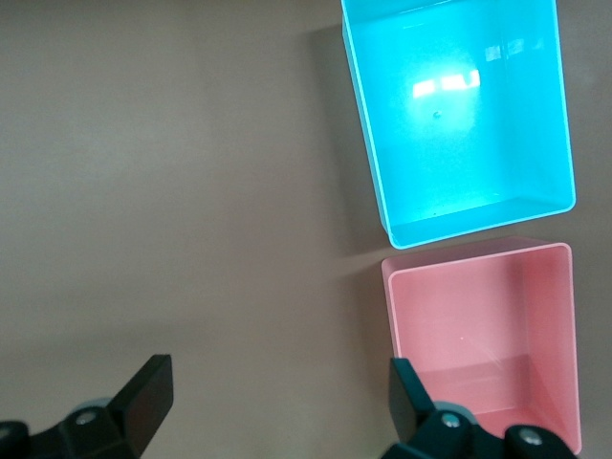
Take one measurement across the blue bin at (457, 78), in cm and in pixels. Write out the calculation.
Actual size: about 24.4 cm
Opposite edges: (362, 125), (565, 104)
Size in pixels = sqrt((565 - 362)^2 + (125 - 104)^2) = 204 px
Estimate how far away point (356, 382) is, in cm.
61.3
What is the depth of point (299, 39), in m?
0.52
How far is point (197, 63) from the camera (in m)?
0.53
